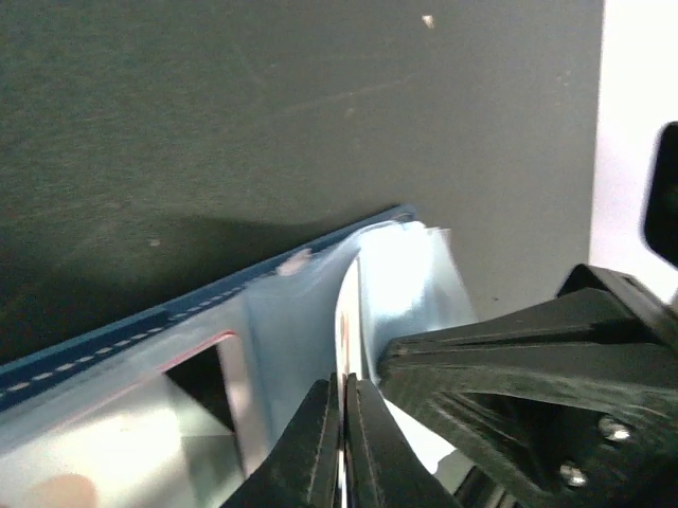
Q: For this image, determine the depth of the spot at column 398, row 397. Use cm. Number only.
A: 12.4
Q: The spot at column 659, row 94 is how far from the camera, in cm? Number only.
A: 54.9
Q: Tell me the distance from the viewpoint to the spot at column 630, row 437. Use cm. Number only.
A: 10.8
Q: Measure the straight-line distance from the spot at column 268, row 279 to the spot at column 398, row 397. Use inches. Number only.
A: 2.2
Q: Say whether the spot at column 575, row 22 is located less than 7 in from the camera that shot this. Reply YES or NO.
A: NO
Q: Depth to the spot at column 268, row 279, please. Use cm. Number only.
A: 9.8
